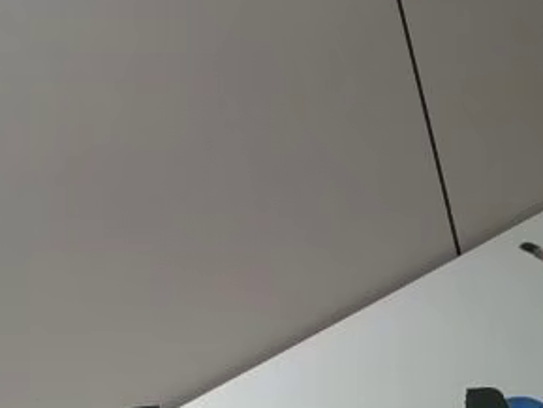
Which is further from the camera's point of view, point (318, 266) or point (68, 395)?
point (318, 266)

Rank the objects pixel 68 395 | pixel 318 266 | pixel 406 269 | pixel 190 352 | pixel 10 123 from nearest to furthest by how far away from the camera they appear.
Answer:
1. pixel 10 123
2. pixel 68 395
3. pixel 190 352
4. pixel 318 266
5. pixel 406 269

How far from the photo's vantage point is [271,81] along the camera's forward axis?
541 millimetres

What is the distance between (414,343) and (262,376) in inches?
4.54

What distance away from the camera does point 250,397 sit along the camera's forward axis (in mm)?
538

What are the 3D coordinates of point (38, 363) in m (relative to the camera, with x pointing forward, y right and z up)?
(0.494, -0.154, -0.105)

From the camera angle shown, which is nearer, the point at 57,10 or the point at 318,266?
the point at 57,10

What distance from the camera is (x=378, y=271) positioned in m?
0.618

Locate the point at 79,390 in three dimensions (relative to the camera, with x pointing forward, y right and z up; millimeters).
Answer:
(511, -131, -127)

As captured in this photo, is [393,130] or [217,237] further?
[393,130]

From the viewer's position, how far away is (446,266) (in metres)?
0.641

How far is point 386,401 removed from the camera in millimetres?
498

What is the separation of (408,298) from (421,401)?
0.435ft

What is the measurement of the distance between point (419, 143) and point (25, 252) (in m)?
0.322

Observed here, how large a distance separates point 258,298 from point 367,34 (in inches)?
8.64

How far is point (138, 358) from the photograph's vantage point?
20.77 inches

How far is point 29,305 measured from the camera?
0.484 m

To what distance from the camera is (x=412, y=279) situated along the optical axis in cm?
63.5

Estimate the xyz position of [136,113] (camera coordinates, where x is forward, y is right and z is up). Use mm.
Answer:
(497, -91, 61)

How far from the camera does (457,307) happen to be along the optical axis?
57.8cm

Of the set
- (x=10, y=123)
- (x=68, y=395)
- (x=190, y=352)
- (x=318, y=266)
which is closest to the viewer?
(x=10, y=123)

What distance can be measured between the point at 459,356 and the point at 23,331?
29.5 cm

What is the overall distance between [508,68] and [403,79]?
11.0 cm
